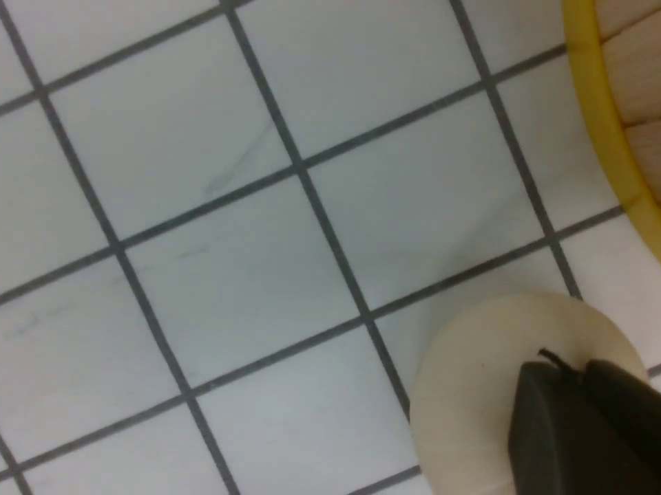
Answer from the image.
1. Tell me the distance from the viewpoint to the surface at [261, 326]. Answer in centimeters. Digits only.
15.4
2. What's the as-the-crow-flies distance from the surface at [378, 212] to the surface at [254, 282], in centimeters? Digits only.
3.5
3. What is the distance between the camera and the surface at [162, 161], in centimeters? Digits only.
15.1
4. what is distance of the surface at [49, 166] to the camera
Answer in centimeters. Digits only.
15.1
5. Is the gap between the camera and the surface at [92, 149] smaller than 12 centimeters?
No.
